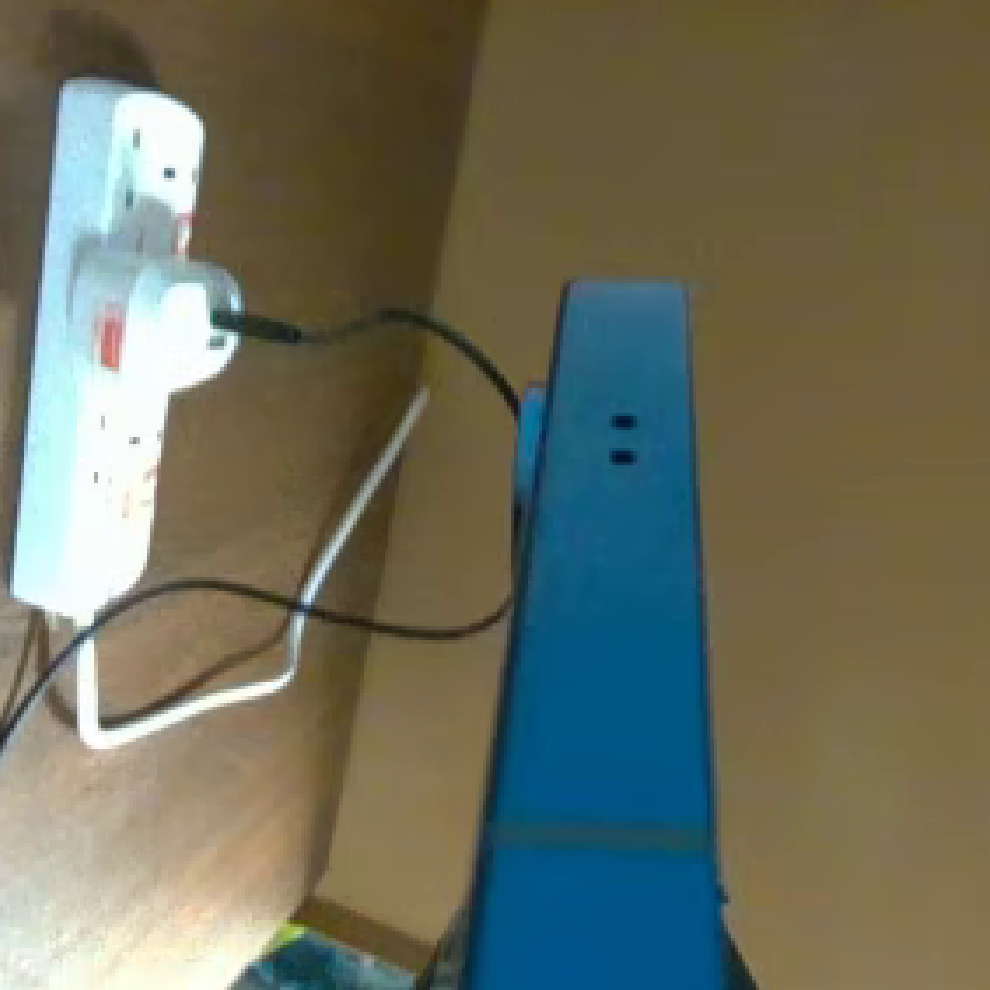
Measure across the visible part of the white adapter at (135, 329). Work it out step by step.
Real size ~ 20.7 cm
Endpoints: (109, 601), (159, 96)
Apparent size = sqrt((159 - 109)**2 + (601 - 96)**2) = 507 px
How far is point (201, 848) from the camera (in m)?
0.696
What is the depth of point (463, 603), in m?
0.861
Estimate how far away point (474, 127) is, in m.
0.775
